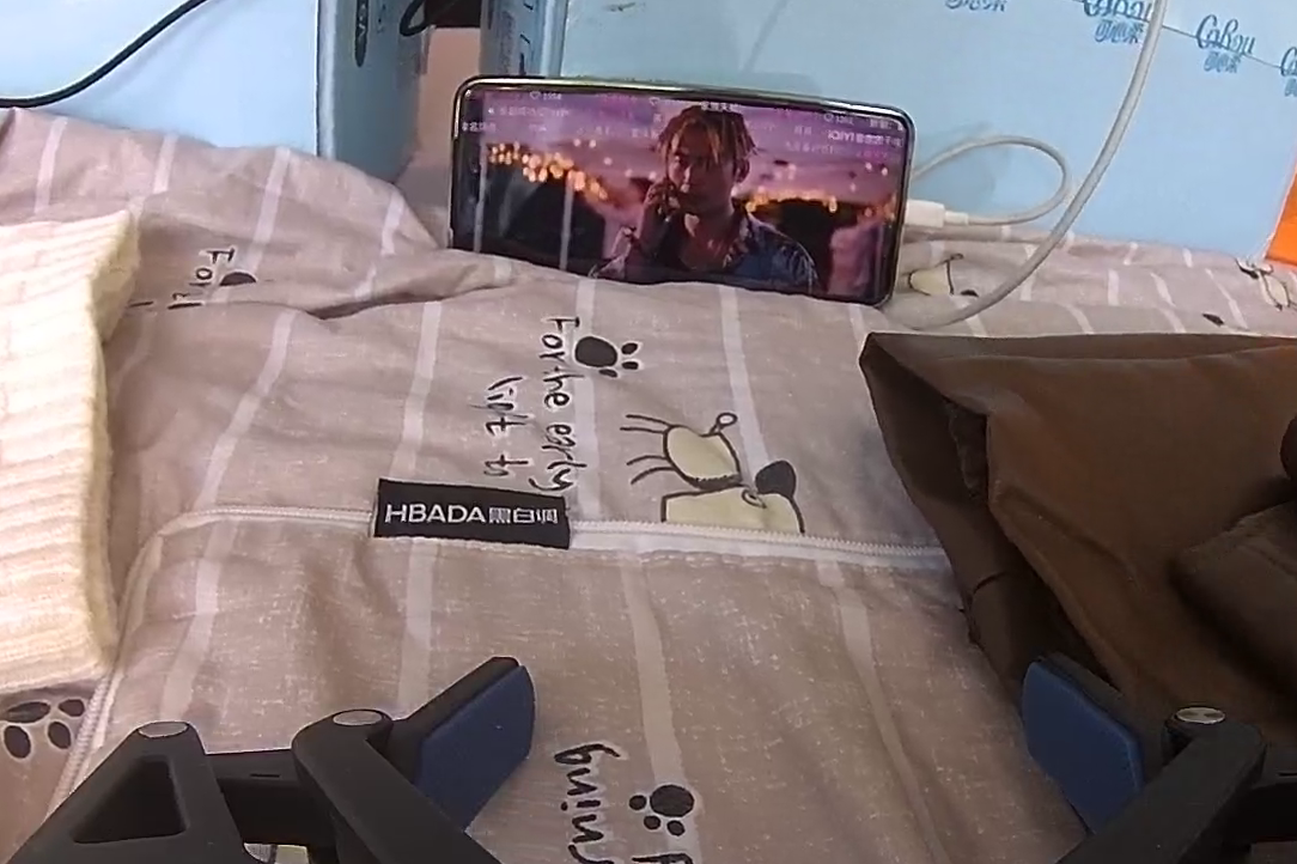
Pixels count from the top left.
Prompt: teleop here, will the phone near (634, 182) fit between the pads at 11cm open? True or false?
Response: true

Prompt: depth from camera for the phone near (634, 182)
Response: 11.4in

